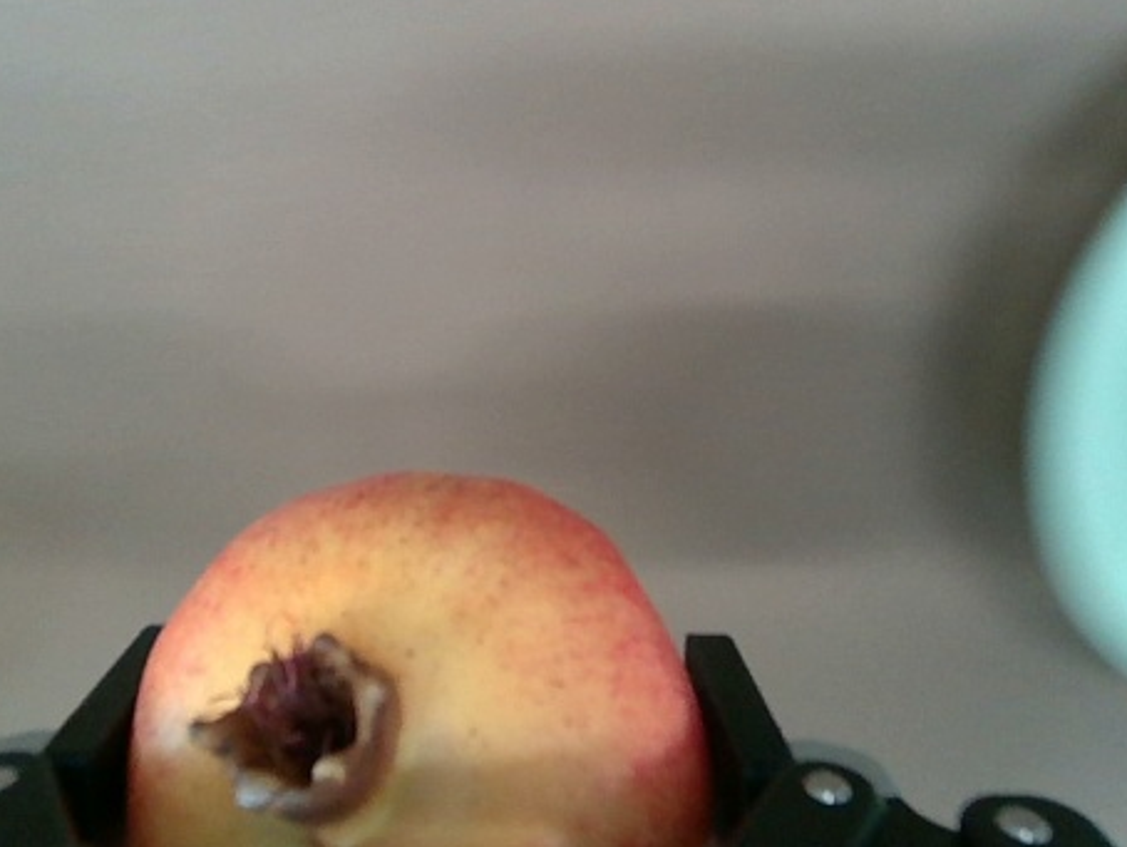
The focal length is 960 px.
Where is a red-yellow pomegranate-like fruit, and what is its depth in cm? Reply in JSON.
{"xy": [418, 696], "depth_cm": 10.5}
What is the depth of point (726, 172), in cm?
25.4
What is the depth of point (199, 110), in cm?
25.6
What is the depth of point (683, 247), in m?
0.26
